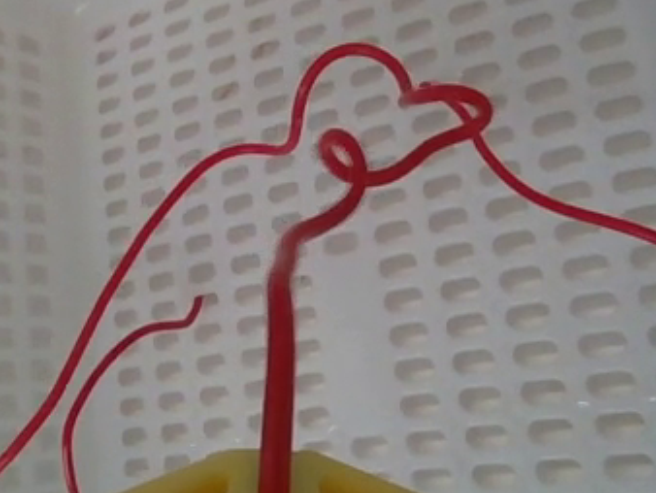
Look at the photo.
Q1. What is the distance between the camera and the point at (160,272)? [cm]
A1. I'd estimate 24.2 cm.

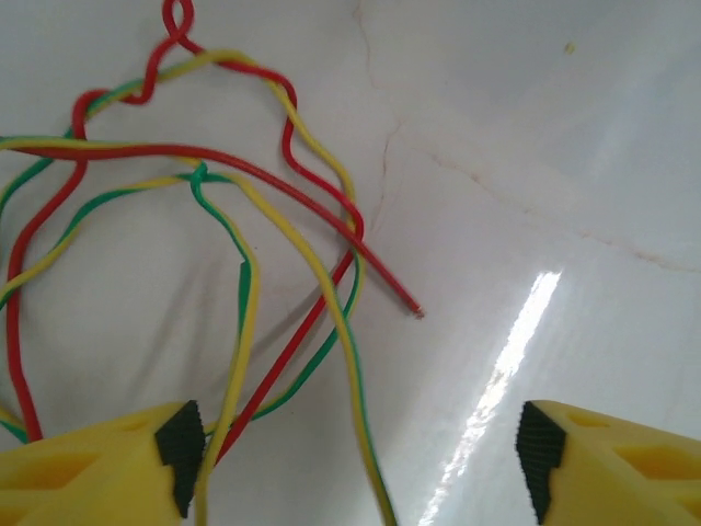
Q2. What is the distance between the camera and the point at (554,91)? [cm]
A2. I'd estimate 16.7 cm.

